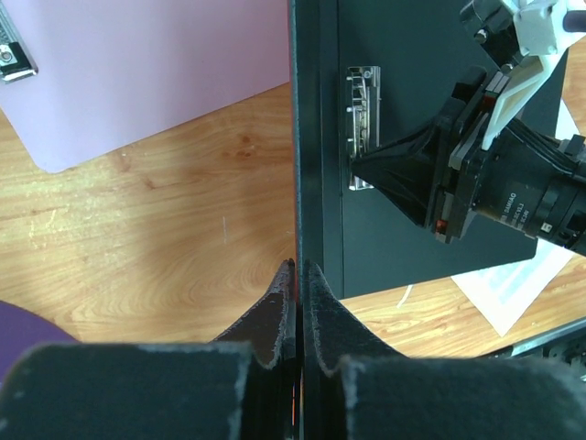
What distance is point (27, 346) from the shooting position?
0.859ft

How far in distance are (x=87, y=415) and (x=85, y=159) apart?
0.28 metres

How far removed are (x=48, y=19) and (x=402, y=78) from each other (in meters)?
0.26

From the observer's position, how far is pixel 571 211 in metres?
0.21

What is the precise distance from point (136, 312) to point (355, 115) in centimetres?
23.3

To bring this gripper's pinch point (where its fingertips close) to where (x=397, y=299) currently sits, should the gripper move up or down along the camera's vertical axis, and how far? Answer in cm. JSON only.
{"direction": "down", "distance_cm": 6.0}

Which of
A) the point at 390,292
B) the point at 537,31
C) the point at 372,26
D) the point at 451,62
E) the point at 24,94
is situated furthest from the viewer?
the point at 390,292

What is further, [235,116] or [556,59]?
[235,116]

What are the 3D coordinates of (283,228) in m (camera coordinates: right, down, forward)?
(-0.008, 0.007, 0.332)

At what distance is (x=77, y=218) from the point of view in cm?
28.0

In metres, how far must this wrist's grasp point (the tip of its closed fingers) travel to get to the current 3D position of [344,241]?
0.20

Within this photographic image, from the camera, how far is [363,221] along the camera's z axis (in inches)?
13.72

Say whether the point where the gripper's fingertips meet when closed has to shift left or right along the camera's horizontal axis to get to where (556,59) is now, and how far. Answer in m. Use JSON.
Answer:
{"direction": "right", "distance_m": 0.116}

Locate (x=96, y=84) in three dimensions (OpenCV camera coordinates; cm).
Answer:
(-12.9, -8.9, 26.4)

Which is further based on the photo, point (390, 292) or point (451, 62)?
point (390, 292)

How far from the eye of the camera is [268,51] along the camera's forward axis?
29.4 cm

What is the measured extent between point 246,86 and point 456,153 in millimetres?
161

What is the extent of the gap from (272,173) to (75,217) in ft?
0.48

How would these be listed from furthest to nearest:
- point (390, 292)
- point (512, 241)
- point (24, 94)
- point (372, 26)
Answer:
point (512, 241) → point (390, 292) → point (372, 26) → point (24, 94)

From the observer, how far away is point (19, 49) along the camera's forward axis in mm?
242

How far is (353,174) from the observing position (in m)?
0.33

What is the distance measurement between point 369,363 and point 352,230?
317 millimetres

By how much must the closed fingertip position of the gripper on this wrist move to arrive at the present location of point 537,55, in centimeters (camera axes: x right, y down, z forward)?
(10.8, -9.3, 2.5)

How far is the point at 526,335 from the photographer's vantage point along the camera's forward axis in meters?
0.47

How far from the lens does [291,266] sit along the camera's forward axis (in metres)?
0.14

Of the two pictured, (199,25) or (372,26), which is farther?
(372,26)

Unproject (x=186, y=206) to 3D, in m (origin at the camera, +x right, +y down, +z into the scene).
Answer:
(-0.081, -0.010, 0.302)
